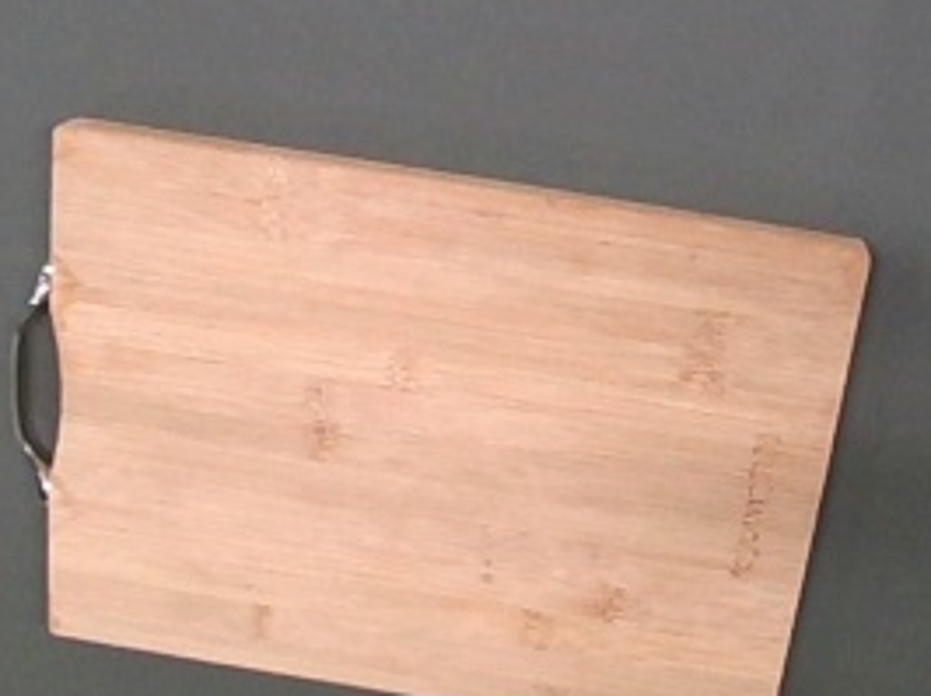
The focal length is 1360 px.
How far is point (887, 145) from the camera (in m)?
0.537
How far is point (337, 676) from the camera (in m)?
0.613
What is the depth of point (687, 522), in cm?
57.9
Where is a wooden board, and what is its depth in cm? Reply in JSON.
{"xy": [411, 431], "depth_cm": 57.3}
